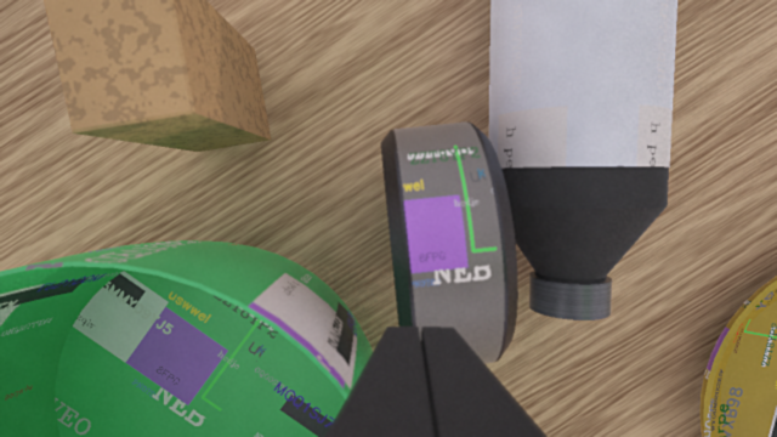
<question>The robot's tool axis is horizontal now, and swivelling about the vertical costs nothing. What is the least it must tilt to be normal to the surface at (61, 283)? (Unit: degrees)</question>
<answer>6°.</answer>
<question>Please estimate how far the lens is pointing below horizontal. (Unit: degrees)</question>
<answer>85°.</answer>
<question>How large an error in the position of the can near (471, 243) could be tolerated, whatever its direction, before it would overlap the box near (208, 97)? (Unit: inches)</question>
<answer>1.9 inches.</answer>
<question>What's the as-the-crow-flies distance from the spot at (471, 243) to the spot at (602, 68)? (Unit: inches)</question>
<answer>2.8 inches.</answer>
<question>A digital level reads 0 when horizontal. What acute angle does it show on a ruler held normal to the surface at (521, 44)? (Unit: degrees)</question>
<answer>35°.</answer>
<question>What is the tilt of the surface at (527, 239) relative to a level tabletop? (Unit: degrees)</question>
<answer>69°.</answer>
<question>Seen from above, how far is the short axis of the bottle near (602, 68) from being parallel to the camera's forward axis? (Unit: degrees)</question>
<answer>90°.</answer>
